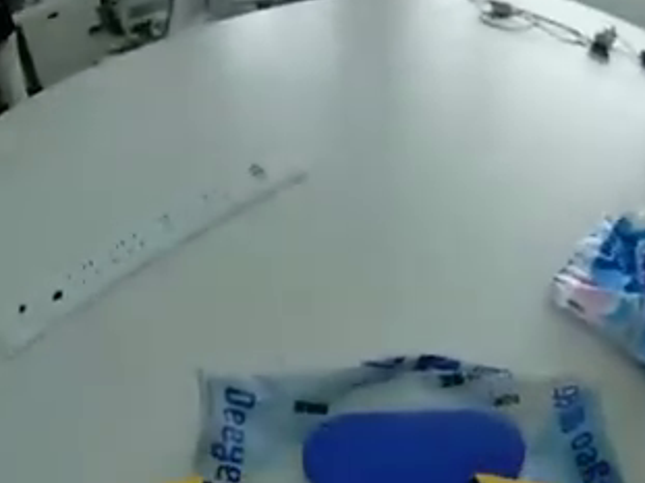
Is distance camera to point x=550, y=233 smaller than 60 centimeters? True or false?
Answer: True.
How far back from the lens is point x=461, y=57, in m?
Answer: About 0.632 meters from the camera.
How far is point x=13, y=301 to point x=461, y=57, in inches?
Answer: Roughly 26.4 inches in a straight line.
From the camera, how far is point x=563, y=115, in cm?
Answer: Approximately 48.9 centimeters.
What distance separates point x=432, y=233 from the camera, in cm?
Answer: Point x=432, y=233 sits about 32.2 centimeters away.
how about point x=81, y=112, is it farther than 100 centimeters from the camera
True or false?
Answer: False.
